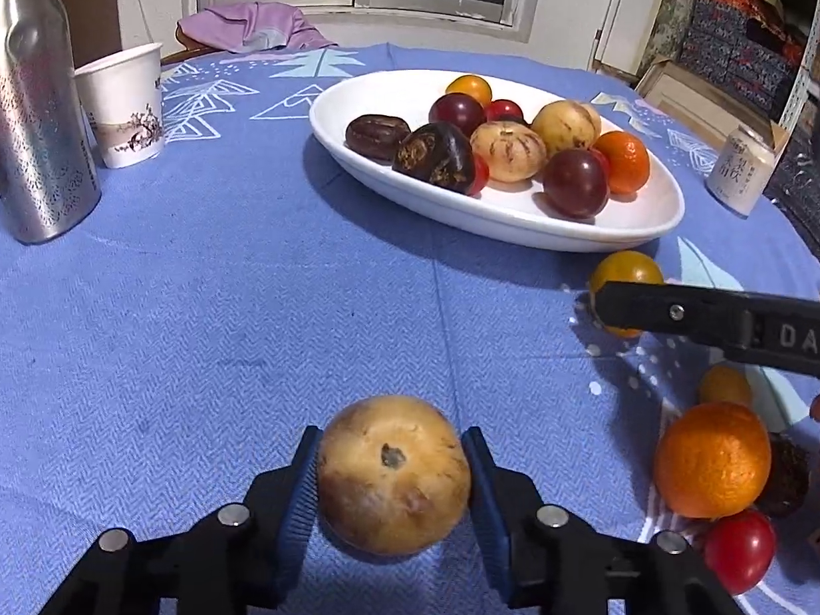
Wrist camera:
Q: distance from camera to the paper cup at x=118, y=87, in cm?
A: 19.0cm
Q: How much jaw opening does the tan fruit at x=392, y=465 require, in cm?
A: 4.0cm
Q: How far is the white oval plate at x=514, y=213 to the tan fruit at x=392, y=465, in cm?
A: 11.5cm
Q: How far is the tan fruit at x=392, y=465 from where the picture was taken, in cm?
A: 9.7cm
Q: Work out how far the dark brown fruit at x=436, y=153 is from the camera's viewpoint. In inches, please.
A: 7.0in
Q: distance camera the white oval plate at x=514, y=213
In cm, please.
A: 15.9cm
